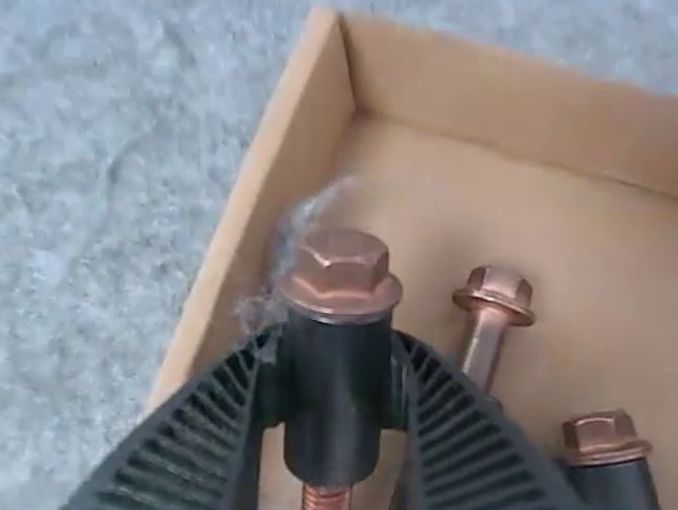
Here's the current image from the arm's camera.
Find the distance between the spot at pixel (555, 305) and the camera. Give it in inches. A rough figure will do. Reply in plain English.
The camera sees the spot at pixel (555, 305) at a depth of 8 in.
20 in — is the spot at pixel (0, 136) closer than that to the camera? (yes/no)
Yes
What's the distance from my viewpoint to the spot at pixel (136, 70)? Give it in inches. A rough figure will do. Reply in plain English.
The picture puts the spot at pixel (136, 70) at a depth of 9 in.
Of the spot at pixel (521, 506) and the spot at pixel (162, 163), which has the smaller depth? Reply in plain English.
In the comparison between the spot at pixel (521, 506) and the spot at pixel (162, 163), the closer to the camera is the spot at pixel (521, 506).
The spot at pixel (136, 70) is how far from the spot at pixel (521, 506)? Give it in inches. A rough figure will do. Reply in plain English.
The spot at pixel (521, 506) and the spot at pixel (136, 70) are 8 in apart.
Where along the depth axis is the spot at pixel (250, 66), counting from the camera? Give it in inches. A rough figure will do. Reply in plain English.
The z-distance from the camera to the spot at pixel (250, 66) is 9 in.
